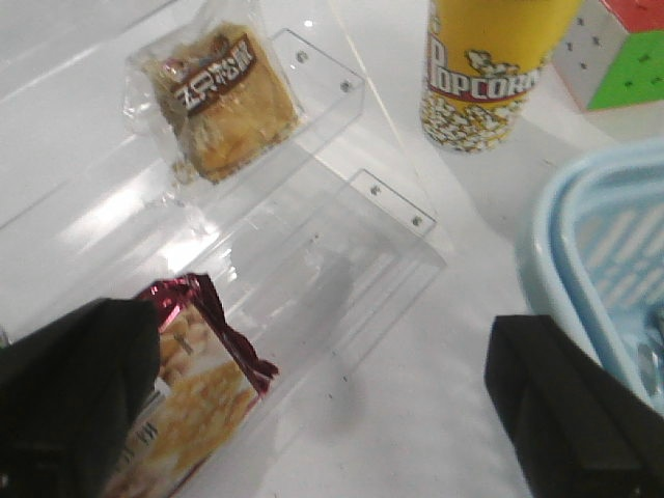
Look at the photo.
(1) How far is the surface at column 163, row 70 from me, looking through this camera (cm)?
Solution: 28.6 centimetres
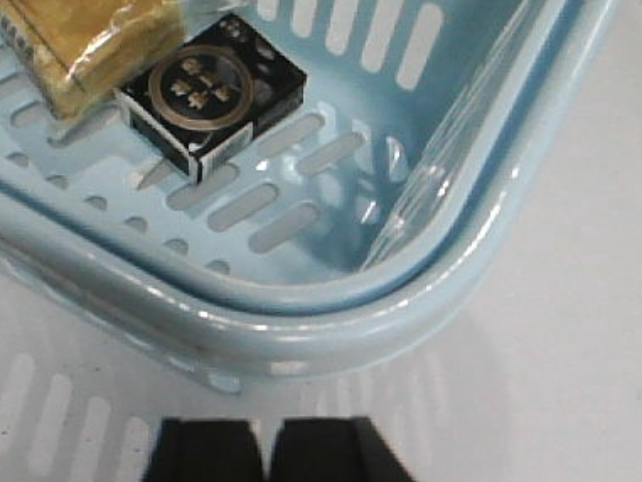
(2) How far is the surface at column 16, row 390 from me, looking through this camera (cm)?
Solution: 34.8 centimetres
